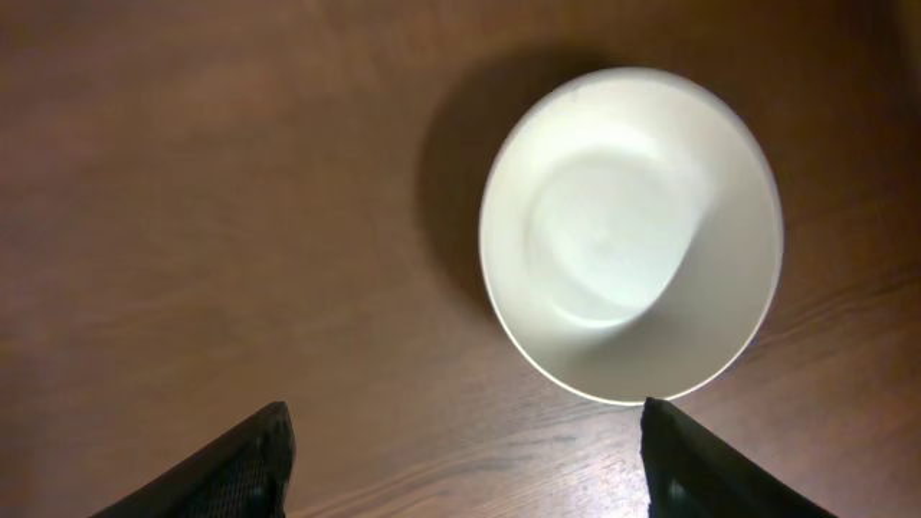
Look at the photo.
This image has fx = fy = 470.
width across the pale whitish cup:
20.1cm
